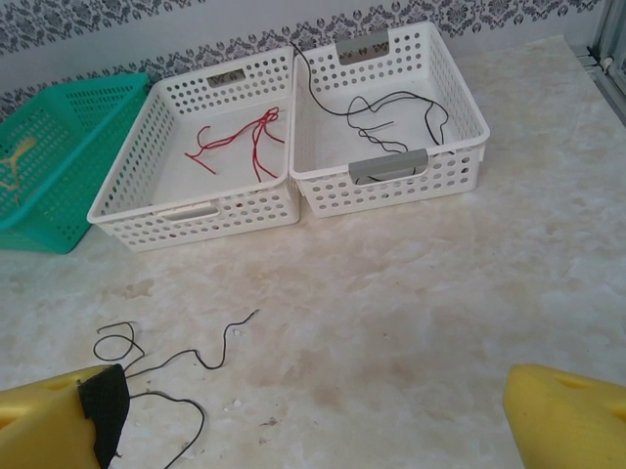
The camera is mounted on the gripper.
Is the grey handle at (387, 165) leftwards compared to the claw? no
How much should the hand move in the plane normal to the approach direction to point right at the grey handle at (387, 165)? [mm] right by 76 mm; down by 31 mm
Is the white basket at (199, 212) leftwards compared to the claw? yes
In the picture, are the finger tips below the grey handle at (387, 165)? yes
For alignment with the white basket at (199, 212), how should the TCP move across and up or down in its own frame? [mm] left by 132 mm; down by 95 mm
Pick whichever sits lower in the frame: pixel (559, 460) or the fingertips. pixel (559, 460)
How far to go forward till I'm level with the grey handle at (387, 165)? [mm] roughly 315 mm
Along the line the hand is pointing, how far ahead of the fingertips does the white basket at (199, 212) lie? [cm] roughly 34.8 cm
